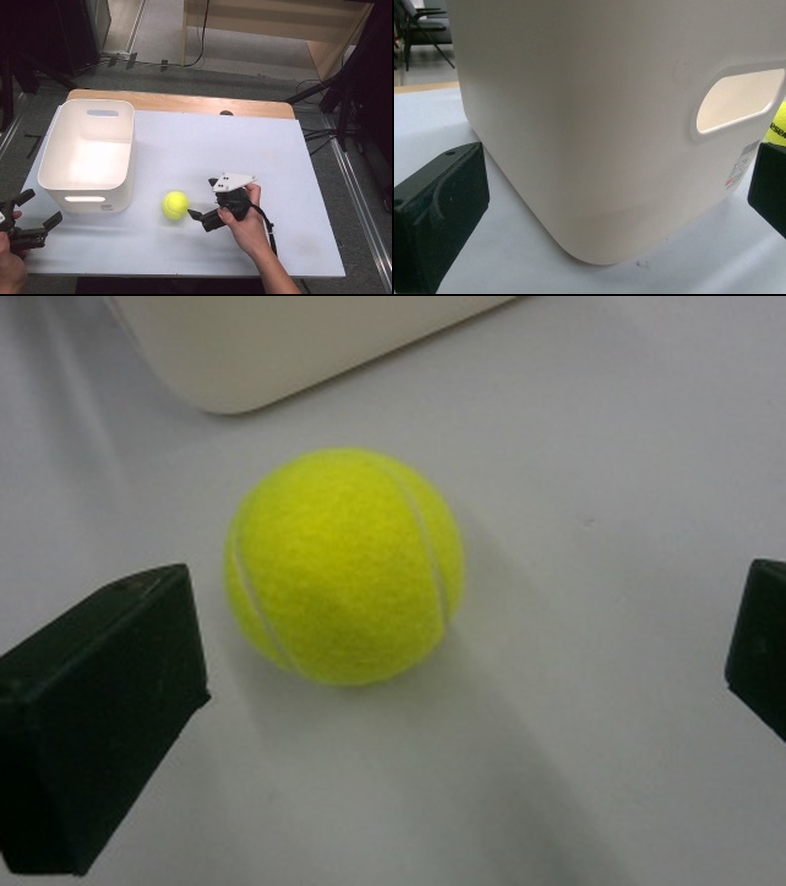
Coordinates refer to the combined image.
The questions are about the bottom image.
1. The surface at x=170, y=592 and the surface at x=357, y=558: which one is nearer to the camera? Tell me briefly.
The surface at x=170, y=592 is closer.
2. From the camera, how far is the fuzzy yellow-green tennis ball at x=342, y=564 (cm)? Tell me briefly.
Roughly 13 centimetres from the viewpoint.
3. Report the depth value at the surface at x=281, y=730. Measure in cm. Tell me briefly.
Close to 17 centimetres.
